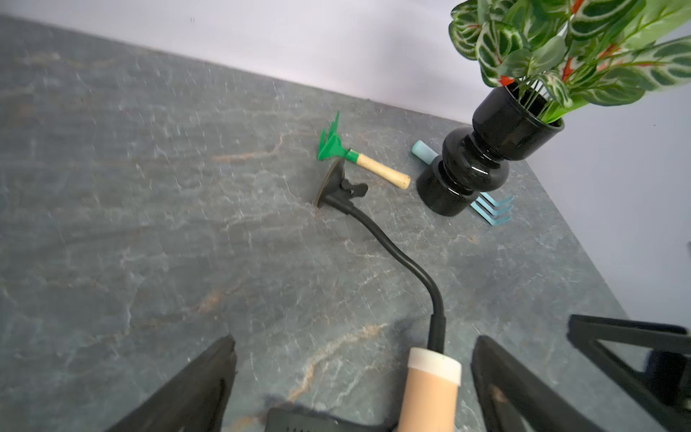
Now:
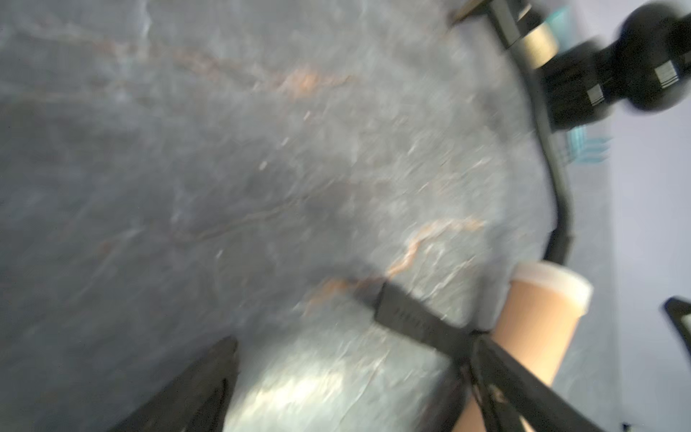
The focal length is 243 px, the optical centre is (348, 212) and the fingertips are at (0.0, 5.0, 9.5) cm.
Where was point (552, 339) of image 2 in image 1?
[434, 416]
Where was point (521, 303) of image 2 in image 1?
[409, 388]
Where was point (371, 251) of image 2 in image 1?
[271, 386]
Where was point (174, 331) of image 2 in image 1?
out of view
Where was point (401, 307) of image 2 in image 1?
[292, 425]
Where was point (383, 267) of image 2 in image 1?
[285, 394]
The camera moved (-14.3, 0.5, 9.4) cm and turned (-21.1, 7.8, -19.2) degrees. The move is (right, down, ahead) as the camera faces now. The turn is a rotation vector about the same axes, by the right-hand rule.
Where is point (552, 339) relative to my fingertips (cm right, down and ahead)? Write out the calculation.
Same point in image 1: (434, 416)
Lens distortion: small
Without the rotation = (434, 416) rotated by (21.1, -7.8, 19.2) degrees = (343, 302)
Parallax in x = 343 − 552 = -209 px
Pixels from centre = 343 − 348 = -5 px
Depth = (focal length × move right − pixels from centre × move ahead) / parallax = (243 × (-14.3) − (-5) × 9.4) / (-209) = (-3474.9 − (-47)) / (-209) = -3427.9 / (-209) = 16.4 cm
Right of the camera ≈ 13.8 cm
Down from the camera ≈ 8.0 cm
From the fingertips = (right, down, depth) − fingertips = (13.8, 8.0, 16.4) − (0.0, 5.0, 9.5) = (13.8, 3.0, 6.9) cm
Is that point where the fingertips would close? no
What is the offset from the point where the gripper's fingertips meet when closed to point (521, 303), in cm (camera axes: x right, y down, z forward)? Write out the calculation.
Same point in image 1: (409, 388)
Lens distortion: small
Without the rotation = (409, 388) rotated by (21.1, -7.8, 19.2) degrees = (331, 279)
Parallax in x = 331 − 521 = -190 px
Pixels from centre = 331 − 348 = -17 px
Depth = (focal length × move right − pixels from centre × move ahead) / parallax = (243 × (-14.3) − (-17) × 9.4) / (-190) = (-3474.9 − (-159.8)) / (-190) = -3315.1 / (-190) = 17.4 cm
Right of the camera ≈ 12.4 cm
Down from the camera ≈ 6.1 cm
From the fingertips = (right, down, depth) − fingertips = (12.4, 6.1, 17.4) − (0.0, 5.0, 9.5) = (12.4, 1.1, 7.9) cm
Is that point where the fingertips would close? no
